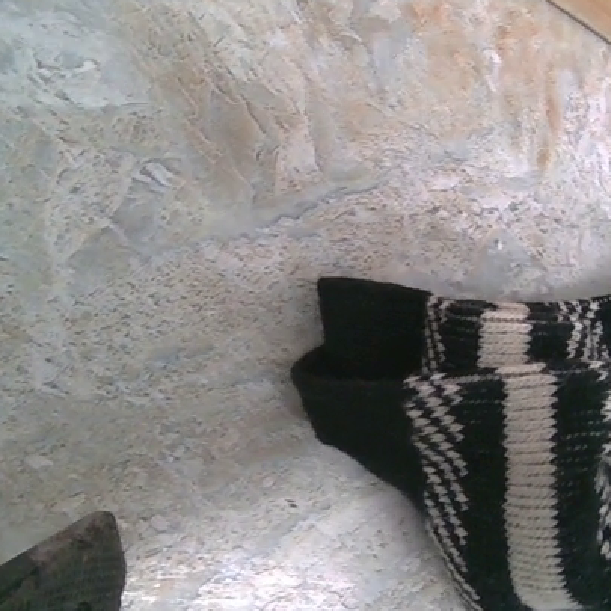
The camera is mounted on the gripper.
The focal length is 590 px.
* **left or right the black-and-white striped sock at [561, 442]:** right
